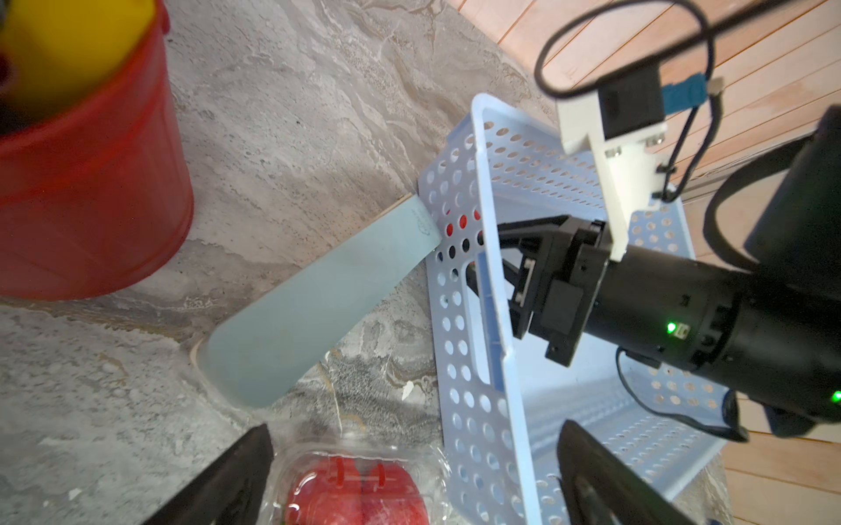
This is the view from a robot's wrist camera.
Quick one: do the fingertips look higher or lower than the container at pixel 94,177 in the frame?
Lower

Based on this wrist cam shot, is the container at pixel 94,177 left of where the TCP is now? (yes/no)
Yes

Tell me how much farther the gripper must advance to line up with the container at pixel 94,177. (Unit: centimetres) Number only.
0.9

